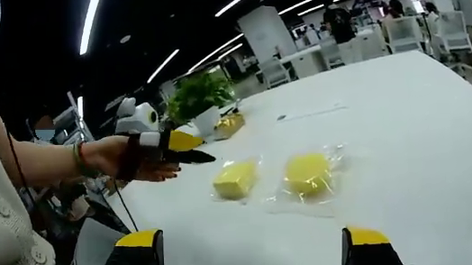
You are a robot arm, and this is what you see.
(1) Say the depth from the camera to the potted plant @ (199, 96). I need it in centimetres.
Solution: 90.1 centimetres
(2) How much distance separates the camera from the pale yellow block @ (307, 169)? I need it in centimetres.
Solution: 31.4 centimetres
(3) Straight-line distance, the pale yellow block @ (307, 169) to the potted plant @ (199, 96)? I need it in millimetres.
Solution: 746 millimetres
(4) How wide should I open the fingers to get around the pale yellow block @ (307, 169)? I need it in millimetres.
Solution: 79 millimetres
